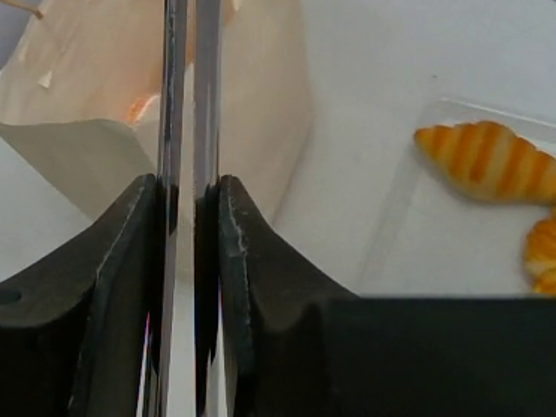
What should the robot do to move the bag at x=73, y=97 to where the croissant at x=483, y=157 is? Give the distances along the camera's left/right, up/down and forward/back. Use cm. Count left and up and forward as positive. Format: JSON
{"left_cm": -37.3, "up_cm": -5.4, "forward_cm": 5.0}
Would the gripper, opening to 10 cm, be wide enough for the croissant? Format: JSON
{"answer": true}
